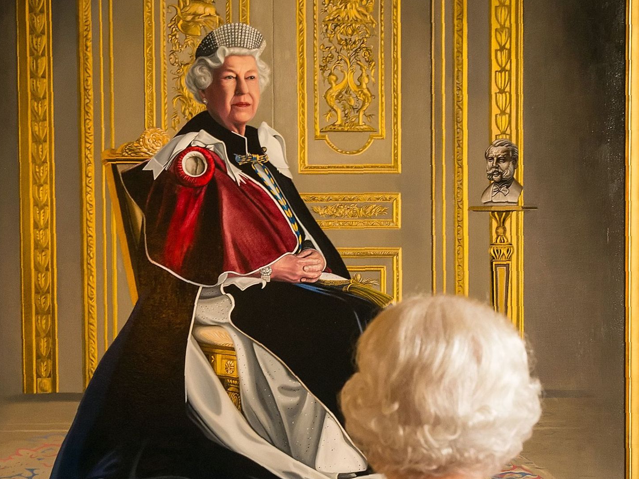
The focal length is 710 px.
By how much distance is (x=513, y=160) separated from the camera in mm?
2609

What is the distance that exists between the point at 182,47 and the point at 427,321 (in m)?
1.70

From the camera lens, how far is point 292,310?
255 centimetres

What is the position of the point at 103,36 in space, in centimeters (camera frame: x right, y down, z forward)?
(-79, -74, 254)

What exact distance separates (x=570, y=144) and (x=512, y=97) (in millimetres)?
270

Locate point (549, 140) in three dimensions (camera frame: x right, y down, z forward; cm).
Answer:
(84, -36, 262)

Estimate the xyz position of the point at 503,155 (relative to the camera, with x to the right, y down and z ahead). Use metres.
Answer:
(0.67, -0.30, 2.61)

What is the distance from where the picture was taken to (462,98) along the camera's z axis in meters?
2.60

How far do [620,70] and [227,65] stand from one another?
4.67 ft

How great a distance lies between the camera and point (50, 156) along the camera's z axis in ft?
8.34

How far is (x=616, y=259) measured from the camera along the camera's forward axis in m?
2.64

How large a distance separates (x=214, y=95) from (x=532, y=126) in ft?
3.81

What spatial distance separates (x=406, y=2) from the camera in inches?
102

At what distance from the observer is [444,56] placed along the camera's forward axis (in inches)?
102

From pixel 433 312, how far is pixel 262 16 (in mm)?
1655

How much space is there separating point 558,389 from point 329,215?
106cm

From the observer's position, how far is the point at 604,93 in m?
2.61

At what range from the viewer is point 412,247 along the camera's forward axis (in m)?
2.60
